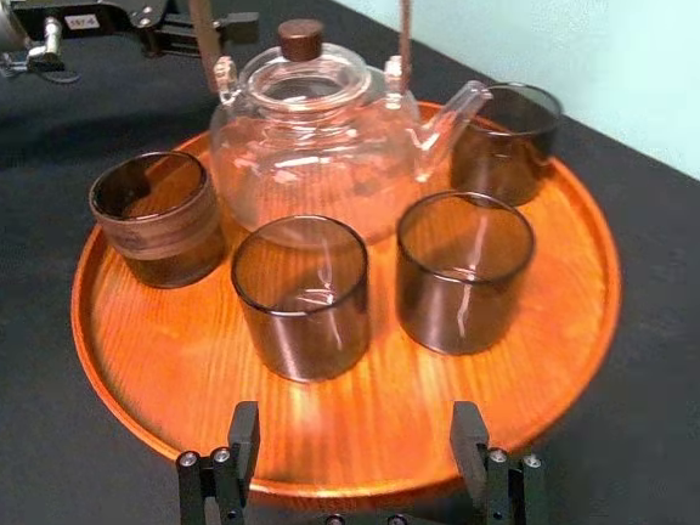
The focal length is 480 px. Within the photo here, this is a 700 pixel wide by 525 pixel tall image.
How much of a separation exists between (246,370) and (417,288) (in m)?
0.10

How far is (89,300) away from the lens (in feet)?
0.94

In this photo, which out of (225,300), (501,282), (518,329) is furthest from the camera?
(225,300)

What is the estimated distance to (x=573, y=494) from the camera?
0.20 metres

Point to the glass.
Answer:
(301,294)

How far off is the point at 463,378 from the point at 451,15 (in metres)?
0.42

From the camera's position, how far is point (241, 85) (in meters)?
0.29

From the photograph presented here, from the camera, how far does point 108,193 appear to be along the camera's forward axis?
28.5 centimetres

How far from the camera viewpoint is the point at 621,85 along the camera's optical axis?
1.264ft

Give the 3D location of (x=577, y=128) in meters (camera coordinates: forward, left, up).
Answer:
(0.416, -0.196, 0.116)

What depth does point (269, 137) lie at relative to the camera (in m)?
0.28

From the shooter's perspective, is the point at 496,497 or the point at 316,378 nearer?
the point at 496,497

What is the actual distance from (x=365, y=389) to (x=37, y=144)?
0.40 m

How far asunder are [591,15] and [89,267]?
417 millimetres

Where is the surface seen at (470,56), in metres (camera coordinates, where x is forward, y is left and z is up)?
(0.509, -0.127, 0.217)

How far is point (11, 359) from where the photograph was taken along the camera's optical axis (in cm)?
26.9

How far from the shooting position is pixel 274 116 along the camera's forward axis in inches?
10.73

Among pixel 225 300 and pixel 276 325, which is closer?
pixel 276 325

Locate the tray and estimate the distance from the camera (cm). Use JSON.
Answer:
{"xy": [580, 339], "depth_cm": 25.4}
